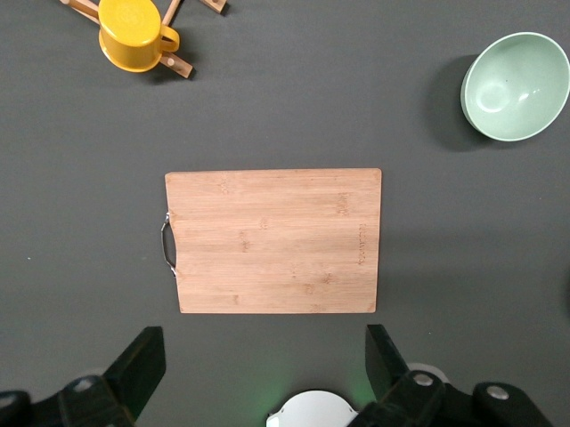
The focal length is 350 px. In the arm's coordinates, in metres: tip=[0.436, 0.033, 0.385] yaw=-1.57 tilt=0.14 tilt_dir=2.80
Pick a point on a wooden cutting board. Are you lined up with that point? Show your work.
Wooden cutting board: at (270, 240)
Going straight down, the gripper lands at: (292, 204)
Error right in the picture ≈ -0.036 m
Error up in the picture ≈ -0.058 m
Picture right, in the arm's axes = (cos(yaw), sin(yaw)) = (cos(-1.57), sin(-1.57)) = (0.001, -1.000)
Picture up, in the arm's axes = (-sin(yaw), cos(yaw)) = (1.000, 0.001)
Move = error right × picture right + error up × picture up = -0.036 × (0.001, -1.000) + (-0.058) × (1.000, 0.001) = (-0.058, 0.036) m
Goal = tip + move = (0.436, 0.033) + (-0.058, 0.036) = (0.378, 0.069) m
Distance to move = √((-0.058)² + 0.036²) = 0.068 m
Lined up (within 0.02 m)? 0.068 ≥ 0.02, so no
